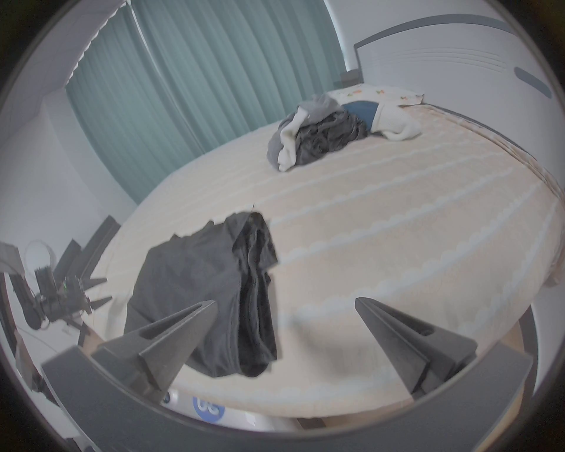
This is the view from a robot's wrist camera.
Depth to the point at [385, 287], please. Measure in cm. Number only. 12.8
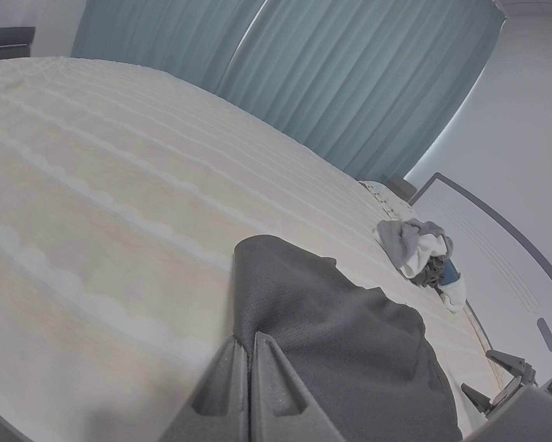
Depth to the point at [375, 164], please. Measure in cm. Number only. 165.6
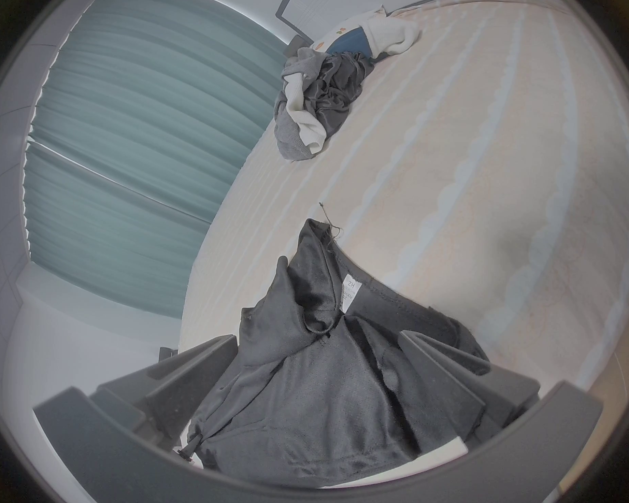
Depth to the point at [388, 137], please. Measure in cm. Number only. 18.1
